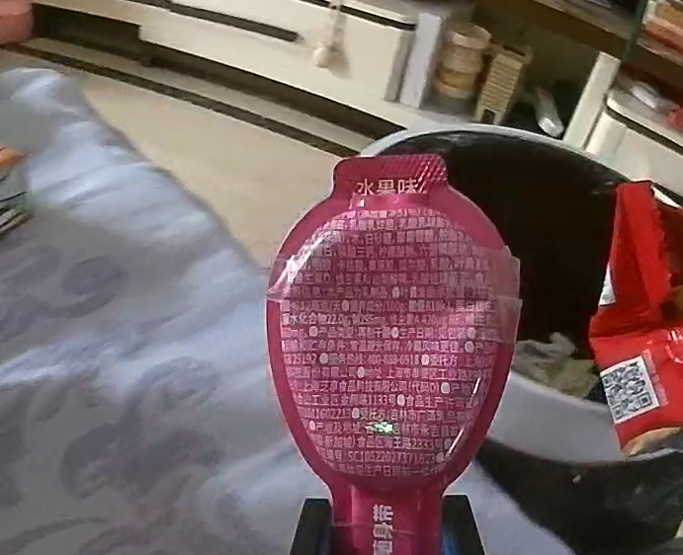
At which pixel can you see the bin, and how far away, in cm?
(534, 411), 16.9 cm

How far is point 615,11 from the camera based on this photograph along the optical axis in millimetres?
1055

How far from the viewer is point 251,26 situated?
1.23 meters

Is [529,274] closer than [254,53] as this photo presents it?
Yes

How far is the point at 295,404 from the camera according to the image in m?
0.10

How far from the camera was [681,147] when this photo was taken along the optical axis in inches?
39.29

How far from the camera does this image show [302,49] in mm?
1211

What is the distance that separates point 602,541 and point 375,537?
133mm

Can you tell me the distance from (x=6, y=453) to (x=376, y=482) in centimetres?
11.9

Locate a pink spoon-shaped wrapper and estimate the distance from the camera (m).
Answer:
(392, 336), 0.093 m

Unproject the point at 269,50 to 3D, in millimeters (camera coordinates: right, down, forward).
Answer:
(-158, -489, 1246)

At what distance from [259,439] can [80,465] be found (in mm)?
53

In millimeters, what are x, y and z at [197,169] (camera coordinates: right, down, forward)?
(-270, -206, 1116)

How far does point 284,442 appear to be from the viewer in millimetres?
172

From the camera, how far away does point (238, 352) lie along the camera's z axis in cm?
19.1

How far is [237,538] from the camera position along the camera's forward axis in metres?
0.15

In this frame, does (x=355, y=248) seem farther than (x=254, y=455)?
No

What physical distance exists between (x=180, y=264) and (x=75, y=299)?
1.58 inches
